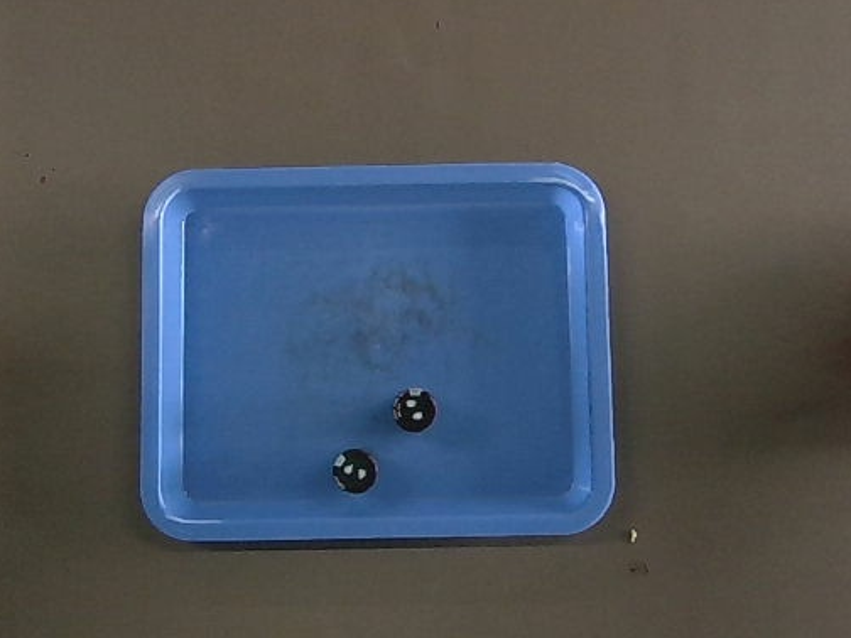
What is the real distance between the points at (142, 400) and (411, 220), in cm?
23.3
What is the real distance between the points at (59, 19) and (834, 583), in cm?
71.2
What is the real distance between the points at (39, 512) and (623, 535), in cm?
42.5
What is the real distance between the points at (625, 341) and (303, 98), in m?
0.302
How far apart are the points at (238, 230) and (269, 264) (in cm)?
3.5
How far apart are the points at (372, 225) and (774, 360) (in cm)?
31.2
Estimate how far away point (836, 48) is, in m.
0.877
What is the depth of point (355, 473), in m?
0.788
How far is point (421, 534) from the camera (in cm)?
81.5
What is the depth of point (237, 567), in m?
0.837
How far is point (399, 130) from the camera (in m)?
0.872
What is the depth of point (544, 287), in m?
0.852
